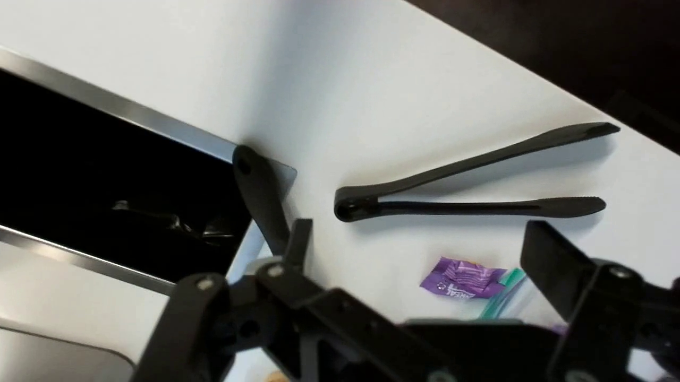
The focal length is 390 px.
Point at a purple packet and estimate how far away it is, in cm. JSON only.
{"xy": [459, 279], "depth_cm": 37.2}
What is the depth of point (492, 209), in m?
0.335
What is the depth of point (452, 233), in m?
0.362
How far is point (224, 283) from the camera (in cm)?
11.0
